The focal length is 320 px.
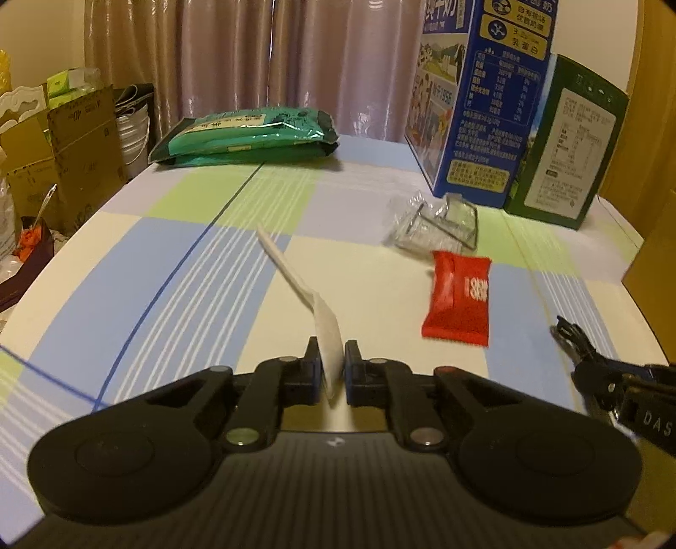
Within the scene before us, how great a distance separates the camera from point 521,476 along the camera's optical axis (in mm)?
42

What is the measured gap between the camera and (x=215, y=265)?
219 millimetres

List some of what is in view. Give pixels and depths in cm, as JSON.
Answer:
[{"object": "green foil bag", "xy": [249, 135], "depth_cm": 32.8}, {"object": "white plastic spoon", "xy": [295, 279], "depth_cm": 21.3}, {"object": "red snack packet", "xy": [459, 296], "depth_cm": 19.1}]

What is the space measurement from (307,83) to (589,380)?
49.70 inches

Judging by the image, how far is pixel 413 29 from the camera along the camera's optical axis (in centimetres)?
91.9

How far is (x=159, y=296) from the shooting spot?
0.623ft

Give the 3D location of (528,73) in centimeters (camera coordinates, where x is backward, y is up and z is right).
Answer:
(-22.7, 19.8, 19.5)

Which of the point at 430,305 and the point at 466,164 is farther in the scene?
the point at 466,164

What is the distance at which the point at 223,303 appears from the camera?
194 mm

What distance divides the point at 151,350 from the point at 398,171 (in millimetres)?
334

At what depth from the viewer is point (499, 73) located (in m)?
0.23

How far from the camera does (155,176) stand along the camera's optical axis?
316 millimetres

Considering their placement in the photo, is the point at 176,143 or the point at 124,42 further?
the point at 124,42

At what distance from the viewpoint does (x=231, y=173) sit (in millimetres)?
330

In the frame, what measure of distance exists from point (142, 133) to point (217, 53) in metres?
0.45

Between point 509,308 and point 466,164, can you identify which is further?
point 466,164

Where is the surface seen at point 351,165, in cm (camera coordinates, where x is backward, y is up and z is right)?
(-37.5, 13.0, 2.0)

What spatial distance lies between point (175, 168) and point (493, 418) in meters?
0.39
